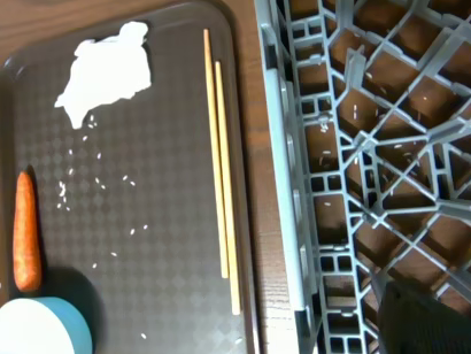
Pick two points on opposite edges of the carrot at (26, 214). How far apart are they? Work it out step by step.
Actual size ≈ 13.5 cm
Opposite edges: (26, 172), (26, 291)
Apparent size = 291 - 172 = 119 px
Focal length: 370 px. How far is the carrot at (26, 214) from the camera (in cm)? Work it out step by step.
Depth = focal length * actual size / apparent size = 370 * 13.5 / 119 = 42.0 cm
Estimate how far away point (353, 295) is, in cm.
30.9
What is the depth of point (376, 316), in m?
0.30
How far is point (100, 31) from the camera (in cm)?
41.3
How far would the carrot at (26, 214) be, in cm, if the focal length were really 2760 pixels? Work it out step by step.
Depth = focal length * actual size / apparent size = 2760 * 13.5 / 119 = 313.1 cm
